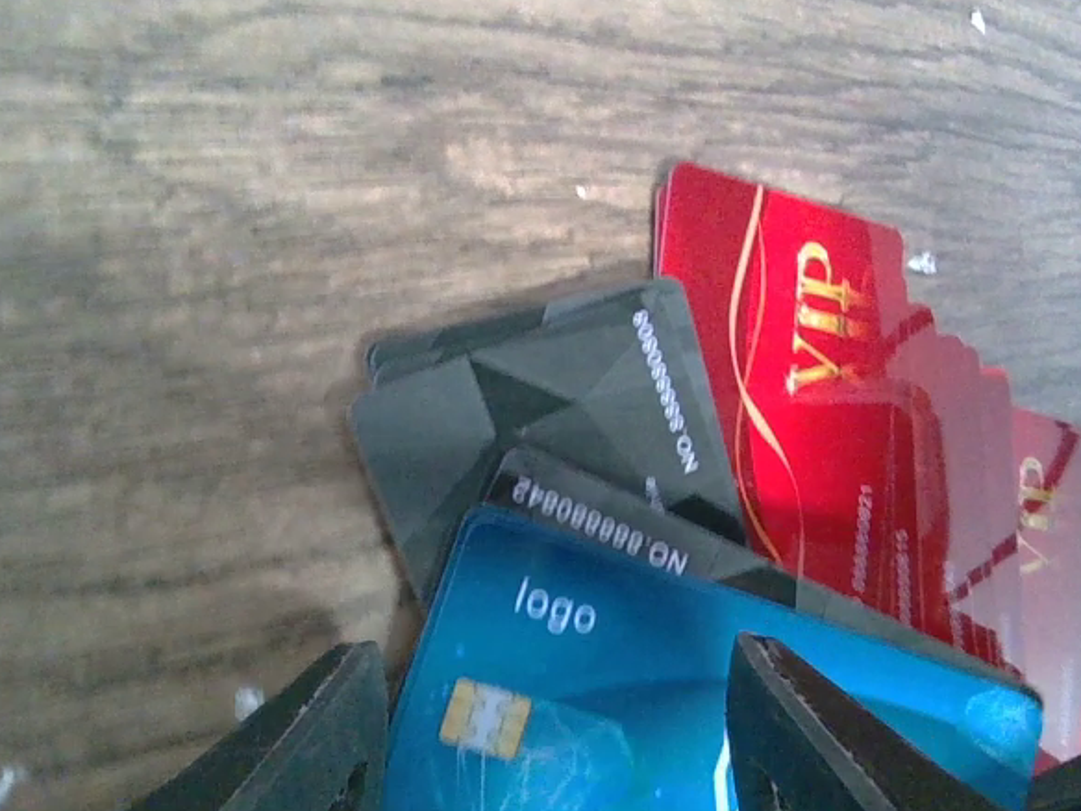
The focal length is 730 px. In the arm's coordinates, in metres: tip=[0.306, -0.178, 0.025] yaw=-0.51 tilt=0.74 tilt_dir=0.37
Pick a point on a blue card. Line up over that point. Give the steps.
Blue card: pixel (556, 728)
Going straight down, the gripper lands at: (555, 682)
Error right in the picture ≈ 0.000 m
Error up in the picture ≈ -0.007 m
Picture right, in the arm's axes = (cos(yaw), sin(yaw)) = (cos(-0.51), sin(-0.51)) = (0.873, -0.488)
Picture up, in the arm's axes = (-sin(yaw), cos(yaw)) = (0.488, 0.873)
Move = error right * picture right + error up * picture up = 0.000 * (0.873, -0.488) + (-0.007) * (0.488, 0.873) = (-0.003, -0.006) m
New position = tip + move = (0.306, -0.178) + (-0.003, -0.006) = (0.303, -0.184) m
Distance to move = sqrt((-0.003)^2 + (-0.006)^2) = 0.007 m
Already lined up (within 0.02 m)? 0.007 < 0.02, so yes
